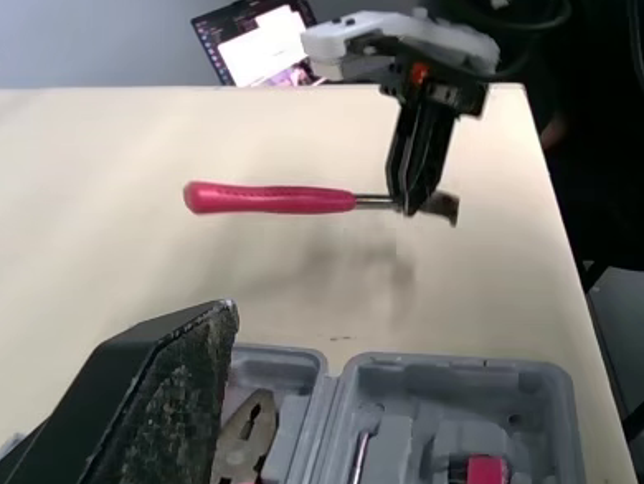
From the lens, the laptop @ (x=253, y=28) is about 1069 mm away.
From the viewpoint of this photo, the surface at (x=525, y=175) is 525 mm away.
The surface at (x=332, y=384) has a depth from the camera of 330 mm.
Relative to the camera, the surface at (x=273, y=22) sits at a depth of 1096 mm.
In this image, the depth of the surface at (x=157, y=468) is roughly 72 mm.
